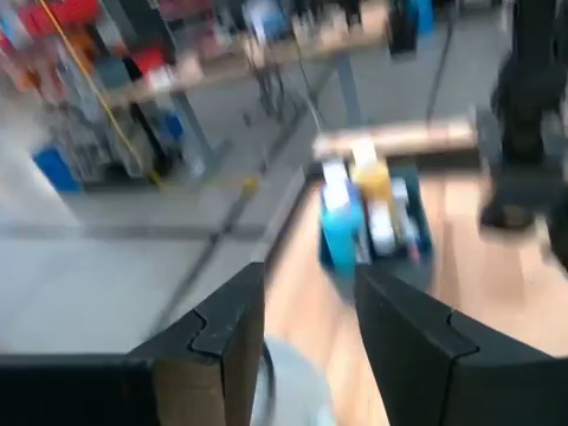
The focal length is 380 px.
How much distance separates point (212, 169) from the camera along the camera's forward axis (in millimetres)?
3001

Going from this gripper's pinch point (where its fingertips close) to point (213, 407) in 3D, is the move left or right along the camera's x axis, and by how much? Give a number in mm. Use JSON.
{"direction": "left", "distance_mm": 18}

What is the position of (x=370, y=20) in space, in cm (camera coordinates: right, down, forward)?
(42.5, -94.2, 188.1)

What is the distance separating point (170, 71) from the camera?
7.921ft

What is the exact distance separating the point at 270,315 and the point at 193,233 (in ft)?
6.247

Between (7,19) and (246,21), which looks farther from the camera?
(7,19)

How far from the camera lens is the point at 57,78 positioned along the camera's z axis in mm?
2685

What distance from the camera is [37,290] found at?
237.9 centimetres

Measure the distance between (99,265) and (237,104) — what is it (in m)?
2.276

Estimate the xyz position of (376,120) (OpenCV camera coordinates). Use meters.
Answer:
(0.682, -0.683, 2.834)

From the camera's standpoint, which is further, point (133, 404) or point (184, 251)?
point (184, 251)

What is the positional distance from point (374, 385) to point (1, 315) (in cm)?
265.0

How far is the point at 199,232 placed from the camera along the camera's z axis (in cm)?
236.3

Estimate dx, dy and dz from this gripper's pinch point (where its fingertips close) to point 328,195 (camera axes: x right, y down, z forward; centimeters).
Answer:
(4.3, -4.0, 33.6)

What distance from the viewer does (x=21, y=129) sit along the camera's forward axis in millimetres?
4984

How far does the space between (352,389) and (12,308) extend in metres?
2.607

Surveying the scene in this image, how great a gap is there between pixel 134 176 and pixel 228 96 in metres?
1.726

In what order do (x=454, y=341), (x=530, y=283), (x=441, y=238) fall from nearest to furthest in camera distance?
(x=454, y=341)
(x=530, y=283)
(x=441, y=238)

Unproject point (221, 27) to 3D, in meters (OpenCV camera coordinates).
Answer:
(-0.420, -1.248, 2.570)

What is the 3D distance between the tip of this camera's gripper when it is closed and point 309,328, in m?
0.418

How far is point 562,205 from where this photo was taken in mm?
240

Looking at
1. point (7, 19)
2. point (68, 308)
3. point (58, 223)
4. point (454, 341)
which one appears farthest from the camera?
point (58, 223)

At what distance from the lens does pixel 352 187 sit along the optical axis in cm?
48.1

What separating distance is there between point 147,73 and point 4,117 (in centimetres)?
421.8

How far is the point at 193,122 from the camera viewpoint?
2913mm

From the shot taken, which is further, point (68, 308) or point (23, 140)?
point (23, 140)

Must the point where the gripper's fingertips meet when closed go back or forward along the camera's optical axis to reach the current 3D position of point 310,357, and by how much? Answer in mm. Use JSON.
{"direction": "forward", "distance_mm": 360}
